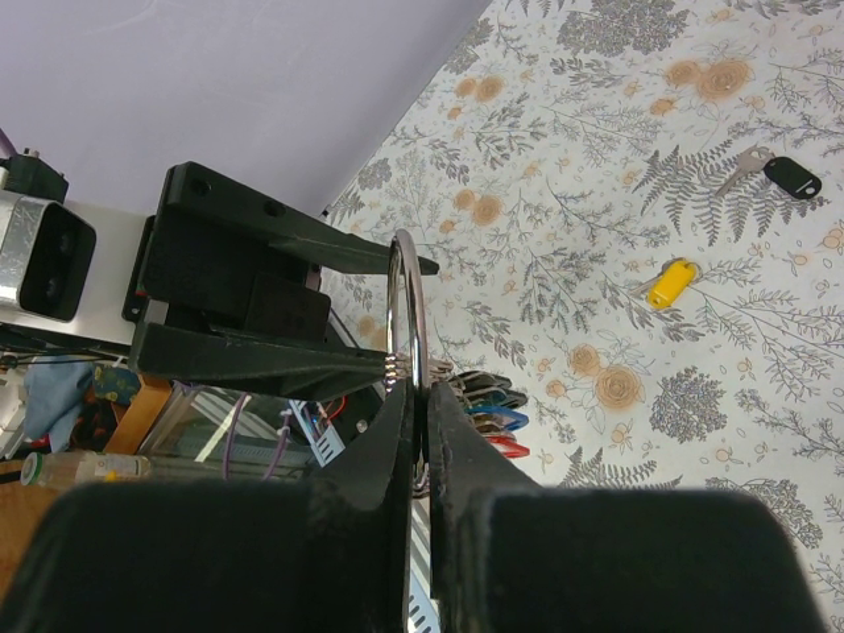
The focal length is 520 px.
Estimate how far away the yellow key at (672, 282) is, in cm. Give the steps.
True size ≈ 5.0 cm
Opposite edges: (651, 306), (690, 263)
Size in pixels = √((690 − 651)² + (306 − 263)²) = 58 px
Distance from the camera = focal length × true size ÷ size in pixels = 520 × 5.0 ÷ 58 = 44.8 cm
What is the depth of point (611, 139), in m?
0.540
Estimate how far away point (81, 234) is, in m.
0.206
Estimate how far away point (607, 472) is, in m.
0.445
